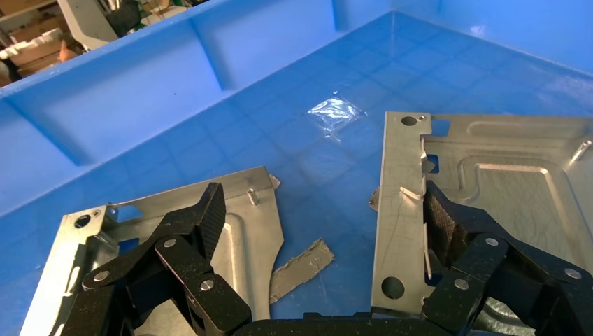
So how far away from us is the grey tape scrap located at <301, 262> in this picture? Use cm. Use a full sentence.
Seen from the camera, the grey tape scrap located at <301, 262> lies at a depth of 14.9 cm.
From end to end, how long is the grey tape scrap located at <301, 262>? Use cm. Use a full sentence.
Measured along its longest side, the grey tape scrap located at <301, 262> is about 3.5 cm.
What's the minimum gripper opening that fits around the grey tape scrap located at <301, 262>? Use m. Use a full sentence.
The width of the grey tape scrap located at <301, 262> is 0.013 m.
